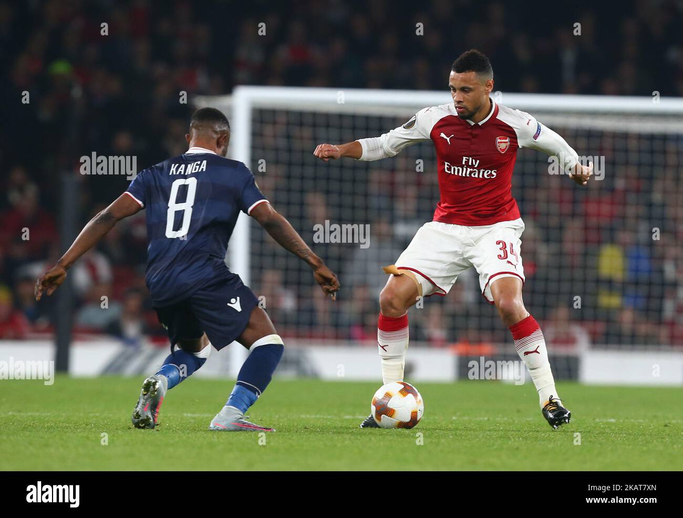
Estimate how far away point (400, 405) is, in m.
5.777
